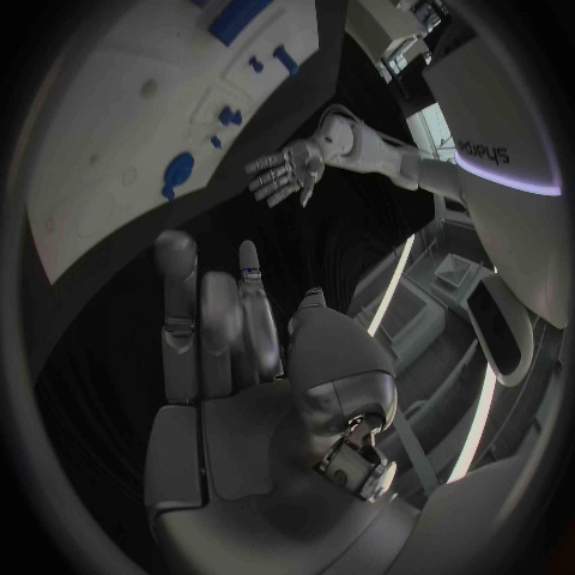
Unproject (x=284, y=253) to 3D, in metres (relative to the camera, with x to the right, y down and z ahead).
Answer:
(0.005, -0.167, 0.987)

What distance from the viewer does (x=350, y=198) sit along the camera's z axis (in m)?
1.223

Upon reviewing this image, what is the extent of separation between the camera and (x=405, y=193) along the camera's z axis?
109.7 centimetres

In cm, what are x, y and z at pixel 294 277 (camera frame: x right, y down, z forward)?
(6.7, -5.0, 103.6)

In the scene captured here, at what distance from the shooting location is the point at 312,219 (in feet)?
3.555

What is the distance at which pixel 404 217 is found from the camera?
120.5cm

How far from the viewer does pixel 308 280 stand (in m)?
1.091

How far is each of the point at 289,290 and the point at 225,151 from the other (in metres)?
0.772

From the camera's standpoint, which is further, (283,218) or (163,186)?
(283,218)

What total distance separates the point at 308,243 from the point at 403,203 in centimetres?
99.1

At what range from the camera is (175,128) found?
0.147 metres

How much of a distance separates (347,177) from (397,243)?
729mm

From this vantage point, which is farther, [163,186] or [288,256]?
[288,256]

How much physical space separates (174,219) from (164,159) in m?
0.225

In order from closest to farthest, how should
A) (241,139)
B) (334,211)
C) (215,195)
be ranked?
(241,139), (215,195), (334,211)

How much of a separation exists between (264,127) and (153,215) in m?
0.347

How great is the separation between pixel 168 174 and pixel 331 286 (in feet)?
3.983

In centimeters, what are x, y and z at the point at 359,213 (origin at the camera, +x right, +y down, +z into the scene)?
(68.7, -52.8, 130.1)

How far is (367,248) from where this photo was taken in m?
1.439

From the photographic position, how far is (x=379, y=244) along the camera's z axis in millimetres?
1430

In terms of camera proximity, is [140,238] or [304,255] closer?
[140,238]

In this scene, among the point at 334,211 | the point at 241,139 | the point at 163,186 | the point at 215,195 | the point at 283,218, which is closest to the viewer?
the point at 163,186

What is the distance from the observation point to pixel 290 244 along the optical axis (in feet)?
3.278
